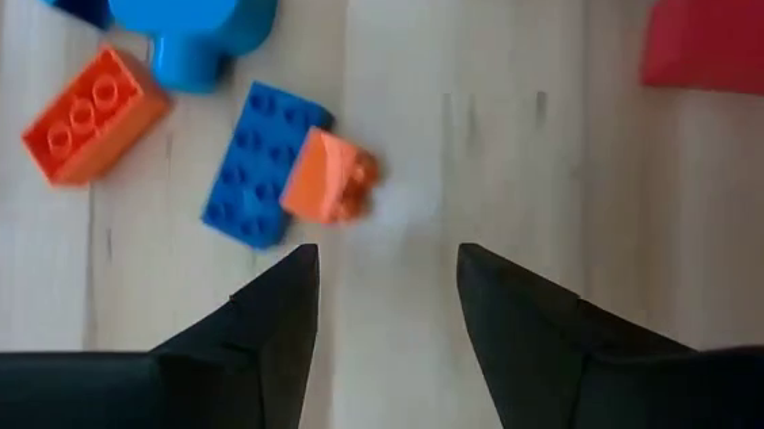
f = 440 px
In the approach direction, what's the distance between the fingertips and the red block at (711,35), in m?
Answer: 0.046 m.
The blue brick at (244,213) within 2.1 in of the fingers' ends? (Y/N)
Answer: N.
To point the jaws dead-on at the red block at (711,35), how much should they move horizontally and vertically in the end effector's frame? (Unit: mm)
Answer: Right by 102 mm, up by 54 mm.
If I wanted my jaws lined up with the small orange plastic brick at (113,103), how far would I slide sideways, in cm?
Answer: Left by 11.5 cm.
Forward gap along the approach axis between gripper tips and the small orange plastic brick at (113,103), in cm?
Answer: 9.9 cm.
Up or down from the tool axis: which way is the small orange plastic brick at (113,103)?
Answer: Up.
